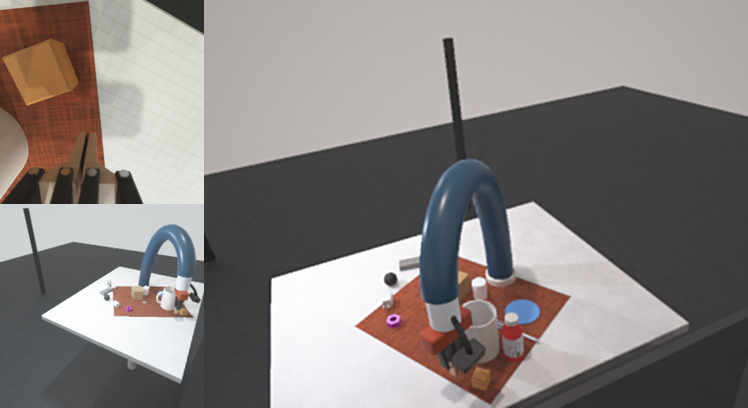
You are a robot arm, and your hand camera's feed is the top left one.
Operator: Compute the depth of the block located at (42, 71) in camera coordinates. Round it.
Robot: Around 9 cm.
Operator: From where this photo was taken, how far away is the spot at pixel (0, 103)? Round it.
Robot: About 13 cm.
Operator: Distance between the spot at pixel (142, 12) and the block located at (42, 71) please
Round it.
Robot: Close to 8 cm.
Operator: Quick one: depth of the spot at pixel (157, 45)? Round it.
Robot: About 11 cm.
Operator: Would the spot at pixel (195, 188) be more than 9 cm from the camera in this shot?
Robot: Yes.
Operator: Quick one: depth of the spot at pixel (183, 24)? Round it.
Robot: It's about 11 cm away.
